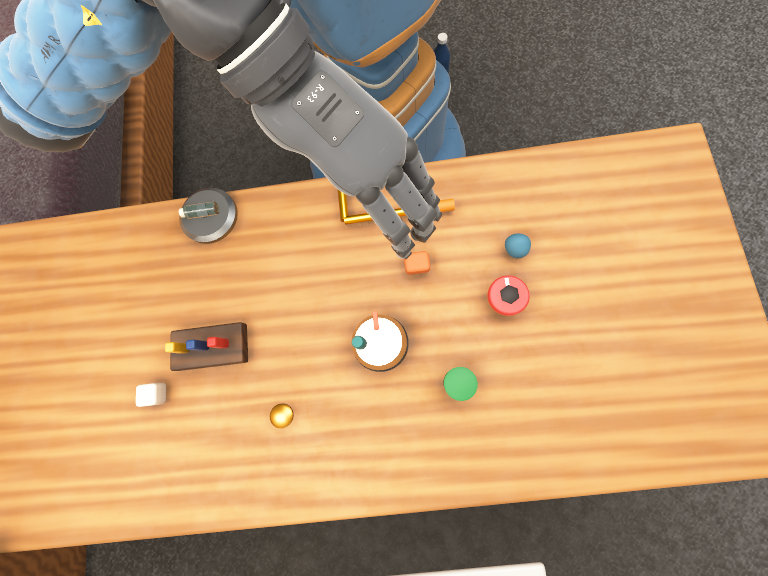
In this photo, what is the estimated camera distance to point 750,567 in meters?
1.170

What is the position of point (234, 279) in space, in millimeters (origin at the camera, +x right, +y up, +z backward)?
(-275, 16, -709)

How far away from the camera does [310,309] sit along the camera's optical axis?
68.6 cm

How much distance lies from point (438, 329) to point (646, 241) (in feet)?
1.278

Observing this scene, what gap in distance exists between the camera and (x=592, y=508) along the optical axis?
123.6 centimetres

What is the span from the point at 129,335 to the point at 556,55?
5.931 ft

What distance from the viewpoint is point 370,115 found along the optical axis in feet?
0.880

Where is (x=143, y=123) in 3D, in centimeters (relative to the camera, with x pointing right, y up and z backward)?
(-84.5, 57.8, -135.4)

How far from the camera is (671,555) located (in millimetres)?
1193

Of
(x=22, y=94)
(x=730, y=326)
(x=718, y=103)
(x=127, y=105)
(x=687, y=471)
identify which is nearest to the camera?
(x=22, y=94)

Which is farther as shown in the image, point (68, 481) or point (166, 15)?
point (68, 481)

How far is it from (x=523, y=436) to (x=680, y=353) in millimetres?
288

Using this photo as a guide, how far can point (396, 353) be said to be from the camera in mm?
608

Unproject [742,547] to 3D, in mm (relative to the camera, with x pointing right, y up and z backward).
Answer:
(1100, -796, -1182)

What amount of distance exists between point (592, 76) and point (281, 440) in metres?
1.760

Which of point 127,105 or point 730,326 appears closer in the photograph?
point 730,326

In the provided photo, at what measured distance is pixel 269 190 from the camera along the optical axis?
74.2 cm

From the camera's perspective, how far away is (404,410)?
637 millimetres

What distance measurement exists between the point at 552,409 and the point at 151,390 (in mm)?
660

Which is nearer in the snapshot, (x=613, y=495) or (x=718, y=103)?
(x=613, y=495)

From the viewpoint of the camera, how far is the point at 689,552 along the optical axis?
46.87 inches

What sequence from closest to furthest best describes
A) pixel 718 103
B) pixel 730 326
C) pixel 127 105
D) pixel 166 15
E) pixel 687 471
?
pixel 166 15
pixel 687 471
pixel 730 326
pixel 127 105
pixel 718 103

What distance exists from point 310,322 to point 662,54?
182.6cm
